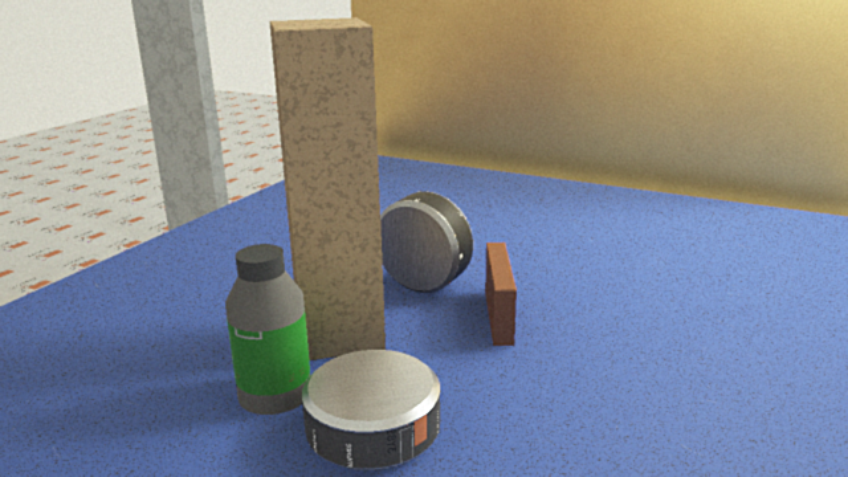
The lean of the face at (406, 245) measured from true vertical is 0°.
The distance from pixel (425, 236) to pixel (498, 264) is 7.0 cm.
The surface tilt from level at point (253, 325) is 90°.
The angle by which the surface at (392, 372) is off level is 0°.
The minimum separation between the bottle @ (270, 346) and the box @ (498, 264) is 14.0 cm.
